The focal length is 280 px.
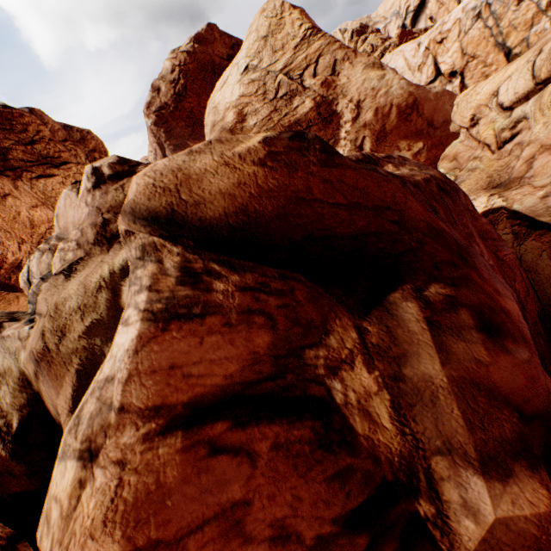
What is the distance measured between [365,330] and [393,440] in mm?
1628

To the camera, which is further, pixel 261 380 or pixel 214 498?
pixel 261 380

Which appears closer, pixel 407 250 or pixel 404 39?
pixel 407 250

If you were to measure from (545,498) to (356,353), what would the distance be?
9.17 feet

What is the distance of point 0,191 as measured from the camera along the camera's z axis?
20719 mm

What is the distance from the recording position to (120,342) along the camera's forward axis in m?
3.97

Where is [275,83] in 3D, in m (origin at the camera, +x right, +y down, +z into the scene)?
(-0.04, -20.07, 28.73)

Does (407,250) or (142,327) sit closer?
(142,327)

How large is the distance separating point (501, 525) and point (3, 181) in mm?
31356

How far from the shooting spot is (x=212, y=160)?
520 centimetres

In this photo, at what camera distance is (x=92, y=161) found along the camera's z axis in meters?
29.0

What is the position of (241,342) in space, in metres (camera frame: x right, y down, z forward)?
(-0.54, 1.06, 4.36)

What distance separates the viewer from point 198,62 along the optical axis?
153 feet

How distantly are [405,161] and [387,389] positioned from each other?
31.5 ft

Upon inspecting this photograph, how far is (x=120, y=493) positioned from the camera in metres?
2.86

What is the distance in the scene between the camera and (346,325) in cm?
473

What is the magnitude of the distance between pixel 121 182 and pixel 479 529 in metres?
10.3

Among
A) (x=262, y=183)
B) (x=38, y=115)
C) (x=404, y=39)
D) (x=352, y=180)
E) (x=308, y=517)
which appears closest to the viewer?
(x=308, y=517)

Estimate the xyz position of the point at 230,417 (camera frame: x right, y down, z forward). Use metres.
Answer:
(-0.61, 1.94, 3.74)

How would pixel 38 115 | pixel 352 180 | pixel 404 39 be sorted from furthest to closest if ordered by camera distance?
pixel 404 39
pixel 38 115
pixel 352 180

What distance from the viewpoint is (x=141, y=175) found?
17.8 feet

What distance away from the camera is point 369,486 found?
389cm

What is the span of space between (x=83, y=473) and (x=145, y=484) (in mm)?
712
